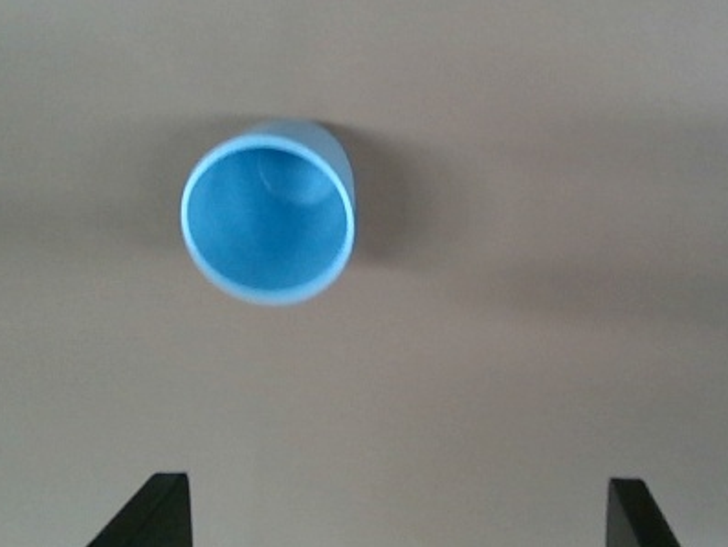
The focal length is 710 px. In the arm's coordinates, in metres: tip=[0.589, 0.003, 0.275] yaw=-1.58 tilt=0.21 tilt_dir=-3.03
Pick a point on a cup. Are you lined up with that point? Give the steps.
Cup: pixel (270, 193)
Going straight down, the gripper lands at: (416, 185)
Gap right in the image ≈ -0.087 m
Gap up in the image ≈ -0.003 m
Image right, in the arm's axes = (cos(yaw), sin(yaw)) = (cos(-1.58), sin(-1.58)) = (-0.009, -1.000)
Image up, in the arm's axes = (-sin(yaw), cos(yaw)) = (1.000, -0.009)
Move = gap right × image right + gap up × image up = -0.087 × (-0.009, -1.000) + (-0.003) × (1.000, -0.009) = (-0.002, 0.087) m
New position = tip + move = (0.589, 0.003) + (-0.002, 0.087) = (0.587, 0.090) m
Distance to move = √((-0.002)² + 0.087²) = 0.087 m
Lined up (within 0.02 m)? 0.087 ≥ 0.02, so no
